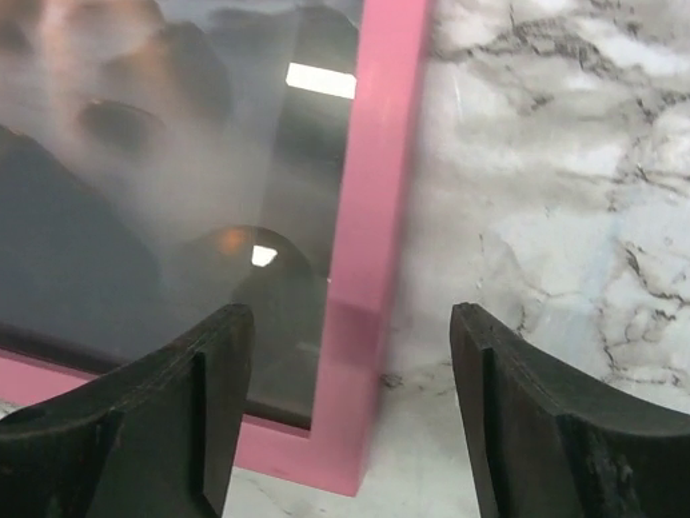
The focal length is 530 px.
Prompt: camera distance: the spot at pixel 625,51 less than the spot at pixel 254,421?
a) Yes
b) No
Response: a) Yes

Prompt: How far is the spot at pixel 394,239 from me, looking through this camera?
a) 11.1cm
b) 18.2cm
Response: b) 18.2cm

Prompt: Measure the spot at pixel 271,322 to the spot at pixel 625,51, straight line.
a) 16.1cm
b) 25.7cm
Response: a) 16.1cm

Prompt: I want to know how far the spot at pixel 248,159 is from the camera.
a) 30.2cm
b) 20.8cm
Response: b) 20.8cm

Prompt: Which object has the greater depth, the spot at pixel 551,365 or the spot at pixel 271,322?
a) the spot at pixel 271,322
b) the spot at pixel 551,365
Response: a) the spot at pixel 271,322

